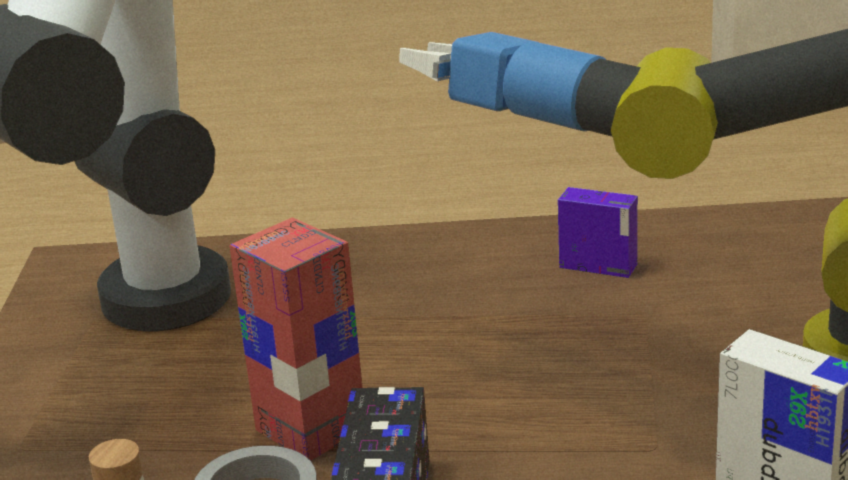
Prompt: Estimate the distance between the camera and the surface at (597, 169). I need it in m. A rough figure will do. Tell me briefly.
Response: Roughly 3.4 metres from the viewpoint.

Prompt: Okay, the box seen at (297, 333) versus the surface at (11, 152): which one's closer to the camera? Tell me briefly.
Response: The box seen at (297, 333) is closest.

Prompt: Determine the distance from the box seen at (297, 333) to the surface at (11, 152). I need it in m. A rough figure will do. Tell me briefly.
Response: Somewhere around 2.7 metres.

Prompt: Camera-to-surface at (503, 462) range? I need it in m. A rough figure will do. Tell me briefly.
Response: 1.2 metres, roughly.

